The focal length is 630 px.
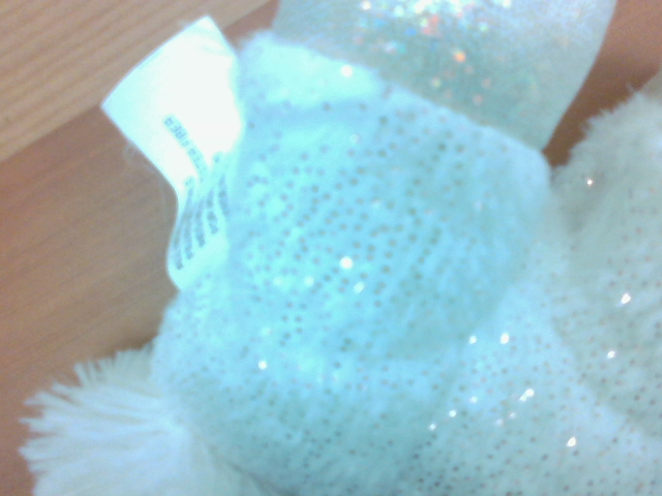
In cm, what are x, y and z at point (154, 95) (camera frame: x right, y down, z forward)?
(-3.6, -3.0, 12.8)

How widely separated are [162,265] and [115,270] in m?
0.01

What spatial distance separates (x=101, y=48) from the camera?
0.492ft

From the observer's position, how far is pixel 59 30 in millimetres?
150

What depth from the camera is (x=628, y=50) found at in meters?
0.15

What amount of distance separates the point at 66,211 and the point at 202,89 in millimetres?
49

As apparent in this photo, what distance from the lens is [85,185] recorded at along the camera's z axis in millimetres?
150

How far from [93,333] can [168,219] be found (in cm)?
3.2

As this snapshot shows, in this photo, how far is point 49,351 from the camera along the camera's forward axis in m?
0.15

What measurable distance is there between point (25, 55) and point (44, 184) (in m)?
0.03

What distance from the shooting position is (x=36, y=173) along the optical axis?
149 mm

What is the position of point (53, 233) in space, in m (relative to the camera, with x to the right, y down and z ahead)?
(-0.066, -0.002, 0.150)

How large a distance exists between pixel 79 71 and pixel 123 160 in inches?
0.92

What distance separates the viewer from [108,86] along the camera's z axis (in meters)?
0.15

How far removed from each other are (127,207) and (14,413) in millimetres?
56

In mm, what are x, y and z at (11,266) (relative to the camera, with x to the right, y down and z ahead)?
(-76, 6, 149)

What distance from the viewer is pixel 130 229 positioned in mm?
150

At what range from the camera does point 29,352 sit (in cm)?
15.0
